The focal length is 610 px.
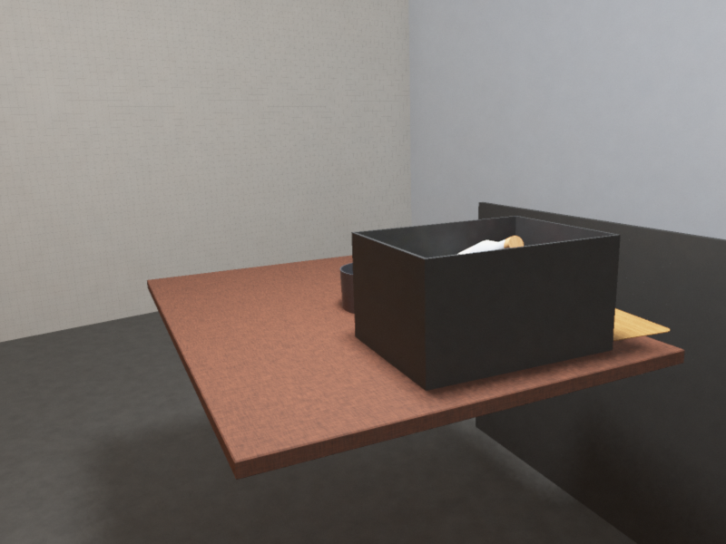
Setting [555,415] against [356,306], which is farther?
[555,415]

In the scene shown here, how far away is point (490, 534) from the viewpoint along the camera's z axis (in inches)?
72.08

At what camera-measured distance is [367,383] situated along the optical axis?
1.030 meters

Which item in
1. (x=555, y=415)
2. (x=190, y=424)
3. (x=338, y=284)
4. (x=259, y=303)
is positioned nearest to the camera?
(x=259, y=303)

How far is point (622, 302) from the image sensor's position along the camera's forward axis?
170.9cm

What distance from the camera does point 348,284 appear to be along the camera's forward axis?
4.608 feet

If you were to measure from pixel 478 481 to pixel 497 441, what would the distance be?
11.49 inches

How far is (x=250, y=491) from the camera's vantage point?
208.7 centimetres

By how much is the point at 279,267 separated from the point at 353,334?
708 mm

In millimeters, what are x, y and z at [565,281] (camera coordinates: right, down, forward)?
(355, 17, 1059)

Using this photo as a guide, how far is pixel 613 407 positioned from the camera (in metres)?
1.792

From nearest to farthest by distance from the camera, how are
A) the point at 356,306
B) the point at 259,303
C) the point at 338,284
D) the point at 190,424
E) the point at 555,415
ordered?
the point at 356,306
the point at 259,303
the point at 338,284
the point at 555,415
the point at 190,424

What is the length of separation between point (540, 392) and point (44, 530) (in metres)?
1.705

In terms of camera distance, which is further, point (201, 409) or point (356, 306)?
point (201, 409)

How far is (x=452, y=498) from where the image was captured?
2016 millimetres

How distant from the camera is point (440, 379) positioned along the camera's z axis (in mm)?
994

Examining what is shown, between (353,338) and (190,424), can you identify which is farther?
(190,424)

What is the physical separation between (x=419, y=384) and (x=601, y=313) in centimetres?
37.4

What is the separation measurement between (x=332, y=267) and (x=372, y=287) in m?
0.787

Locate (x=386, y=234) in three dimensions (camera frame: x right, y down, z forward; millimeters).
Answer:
(47, -77, 1231)

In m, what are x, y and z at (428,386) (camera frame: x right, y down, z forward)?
(0.107, 0.187, 0.988)

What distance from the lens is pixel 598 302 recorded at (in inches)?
43.29

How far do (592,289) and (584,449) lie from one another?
1032 millimetres
